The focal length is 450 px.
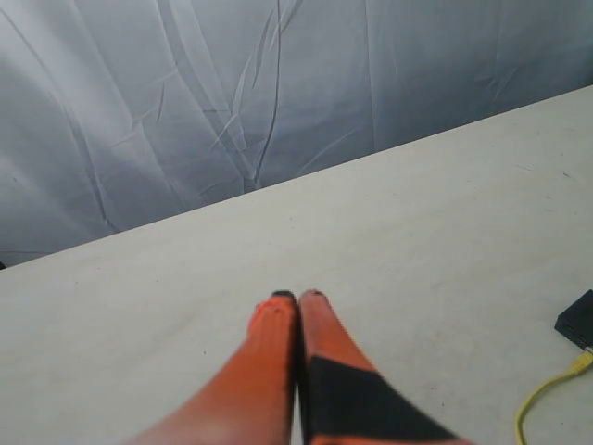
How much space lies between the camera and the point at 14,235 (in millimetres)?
774

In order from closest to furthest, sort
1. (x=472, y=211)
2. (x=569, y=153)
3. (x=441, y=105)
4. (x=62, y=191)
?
(x=472, y=211), (x=569, y=153), (x=62, y=191), (x=441, y=105)

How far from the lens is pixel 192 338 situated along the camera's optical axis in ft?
1.764

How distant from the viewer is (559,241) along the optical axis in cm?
56.6

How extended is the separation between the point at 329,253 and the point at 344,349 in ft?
1.719

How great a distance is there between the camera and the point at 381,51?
31.39 inches

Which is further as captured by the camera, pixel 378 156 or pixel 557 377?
pixel 378 156

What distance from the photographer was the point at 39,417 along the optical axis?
492 millimetres

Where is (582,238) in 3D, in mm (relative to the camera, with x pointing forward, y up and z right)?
(564, -45, 351)

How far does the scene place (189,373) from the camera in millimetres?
504

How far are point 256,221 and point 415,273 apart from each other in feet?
0.805

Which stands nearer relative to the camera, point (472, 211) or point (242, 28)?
point (472, 211)

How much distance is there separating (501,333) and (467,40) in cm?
56.6

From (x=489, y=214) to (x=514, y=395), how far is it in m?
0.256

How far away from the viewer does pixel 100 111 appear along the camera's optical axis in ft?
2.362

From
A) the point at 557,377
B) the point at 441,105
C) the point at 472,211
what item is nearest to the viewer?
the point at 557,377

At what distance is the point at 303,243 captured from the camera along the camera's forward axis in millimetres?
629

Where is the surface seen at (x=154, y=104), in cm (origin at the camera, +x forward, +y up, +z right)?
(74.0, 15.8, -22.8)

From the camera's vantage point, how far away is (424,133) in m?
0.937

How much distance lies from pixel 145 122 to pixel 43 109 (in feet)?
0.482

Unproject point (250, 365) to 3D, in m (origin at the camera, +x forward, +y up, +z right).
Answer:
(0.080, -0.028, -0.008)

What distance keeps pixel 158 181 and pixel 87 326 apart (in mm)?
316

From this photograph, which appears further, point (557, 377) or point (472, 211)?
point (472, 211)
